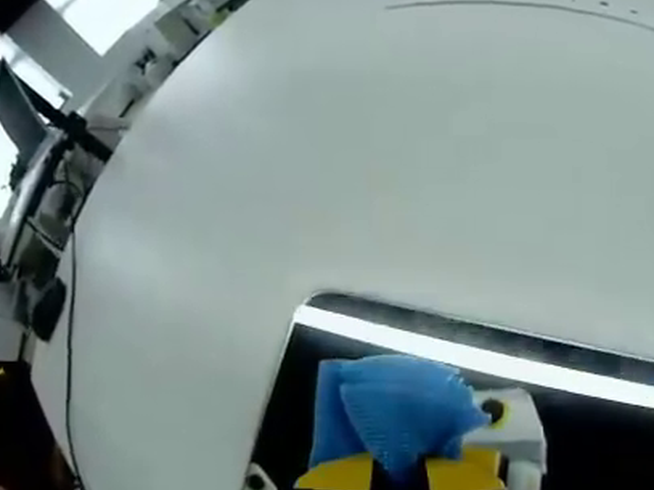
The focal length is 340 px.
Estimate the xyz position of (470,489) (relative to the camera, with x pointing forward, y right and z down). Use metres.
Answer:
(0.064, 0.035, 0.062)

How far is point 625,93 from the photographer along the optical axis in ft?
0.480

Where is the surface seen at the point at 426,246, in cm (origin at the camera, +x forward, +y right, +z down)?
(15.8, 4.8, 0.0)

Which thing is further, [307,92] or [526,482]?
[307,92]

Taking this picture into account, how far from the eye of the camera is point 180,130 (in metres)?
0.371

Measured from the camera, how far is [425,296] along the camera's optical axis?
0.480 feet

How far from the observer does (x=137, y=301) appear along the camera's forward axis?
0.834ft

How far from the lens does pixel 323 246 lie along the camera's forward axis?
0.185 m

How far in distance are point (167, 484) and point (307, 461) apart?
11.8 cm

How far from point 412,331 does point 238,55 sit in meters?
0.455

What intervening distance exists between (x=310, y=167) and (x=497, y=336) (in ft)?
0.510

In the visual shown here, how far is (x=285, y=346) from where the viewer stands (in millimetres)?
162

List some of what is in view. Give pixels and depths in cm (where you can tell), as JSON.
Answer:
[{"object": "mirror", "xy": [653, 474]}, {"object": "cloth", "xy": [388, 410], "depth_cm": 9.3}, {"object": "table", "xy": [492, 153], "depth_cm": 16.7}]

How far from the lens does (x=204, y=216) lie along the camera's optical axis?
25.4 cm

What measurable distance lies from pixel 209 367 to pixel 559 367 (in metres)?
0.184

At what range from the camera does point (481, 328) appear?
0.124 metres

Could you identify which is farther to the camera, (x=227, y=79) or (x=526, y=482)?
(x=227, y=79)

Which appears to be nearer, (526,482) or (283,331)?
(526,482)
